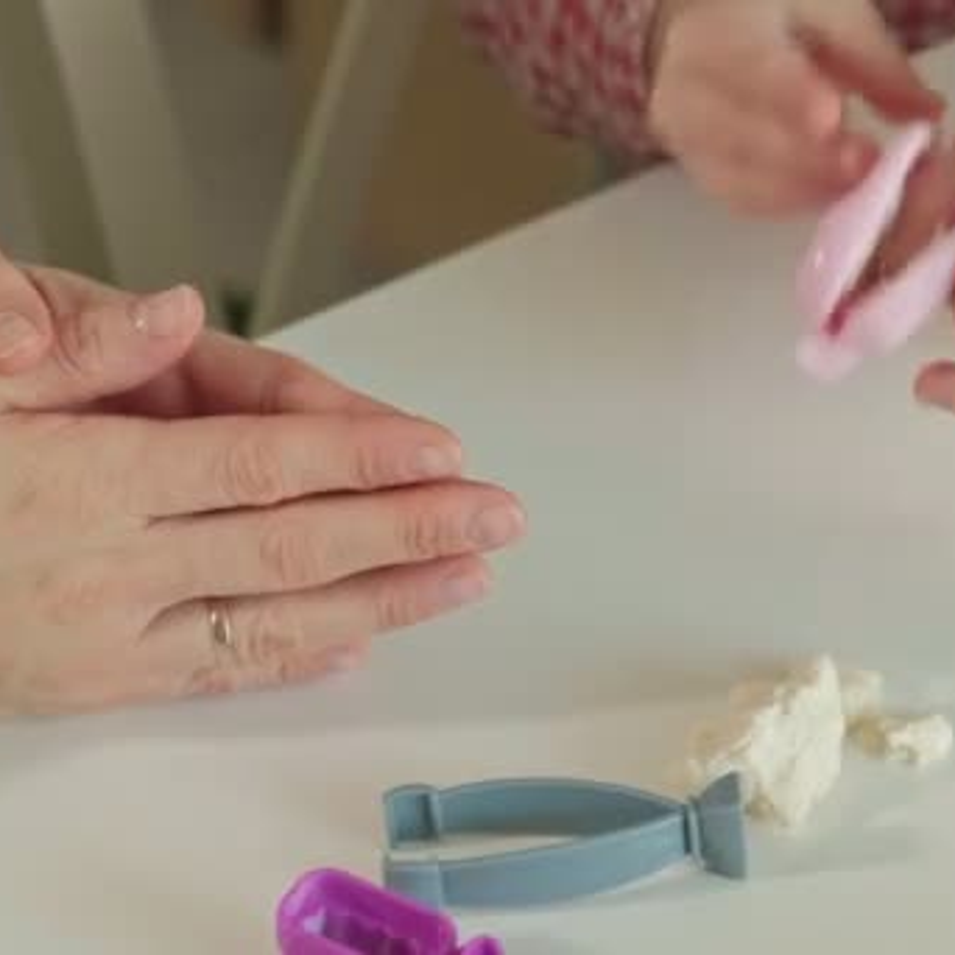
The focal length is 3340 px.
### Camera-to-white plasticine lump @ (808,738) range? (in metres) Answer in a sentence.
The camera sees the white plasticine lump @ (808,738) at a depth of 0.884 meters.

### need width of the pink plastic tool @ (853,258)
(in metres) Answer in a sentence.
The pink plastic tool @ (853,258) has a width of 0.039 meters.

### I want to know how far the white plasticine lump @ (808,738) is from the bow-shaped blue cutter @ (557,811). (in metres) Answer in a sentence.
The white plasticine lump @ (808,738) and the bow-shaped blue cutter @ (557,811) are 0.069 meters apart.

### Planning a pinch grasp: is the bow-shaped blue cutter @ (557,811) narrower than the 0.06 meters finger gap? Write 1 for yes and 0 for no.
1

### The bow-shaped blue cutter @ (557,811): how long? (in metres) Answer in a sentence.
The actual length of the bow-shaped blue cutter @ (557,811) is close to 0.093 meters.

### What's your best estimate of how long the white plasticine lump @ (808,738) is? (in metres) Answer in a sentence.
The length of the white plasticine lump @ (808,738) is about 0.071 meters.

